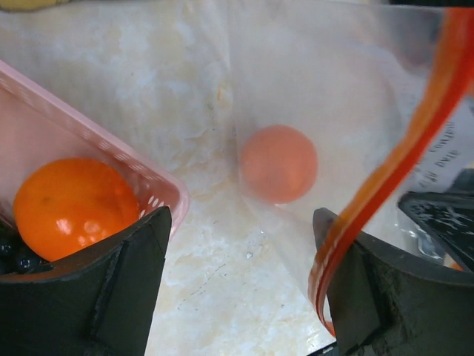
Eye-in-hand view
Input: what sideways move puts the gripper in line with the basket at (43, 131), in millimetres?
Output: left by 167 mm
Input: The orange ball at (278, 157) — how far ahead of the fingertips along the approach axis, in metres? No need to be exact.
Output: ~0.16 m
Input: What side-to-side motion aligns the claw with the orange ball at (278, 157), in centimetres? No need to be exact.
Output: right by 4 cm
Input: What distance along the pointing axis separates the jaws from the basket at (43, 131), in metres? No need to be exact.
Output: ~0.10 m
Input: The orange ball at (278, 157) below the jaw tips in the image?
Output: no
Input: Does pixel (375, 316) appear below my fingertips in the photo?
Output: yes
